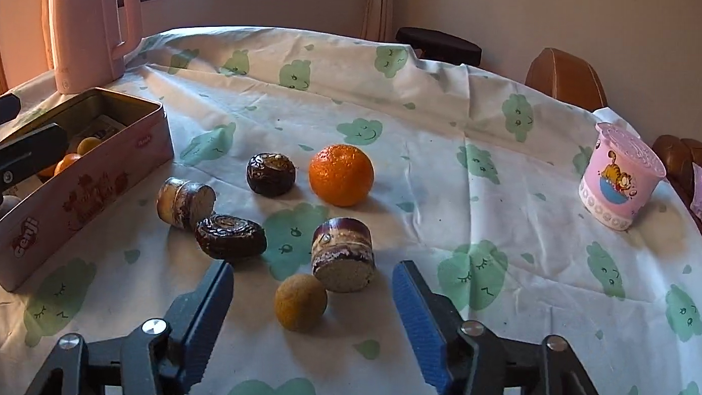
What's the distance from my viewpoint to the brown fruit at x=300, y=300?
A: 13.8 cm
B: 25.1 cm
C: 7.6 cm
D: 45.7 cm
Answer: A
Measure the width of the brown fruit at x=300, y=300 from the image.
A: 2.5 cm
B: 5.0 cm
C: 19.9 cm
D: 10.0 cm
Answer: A
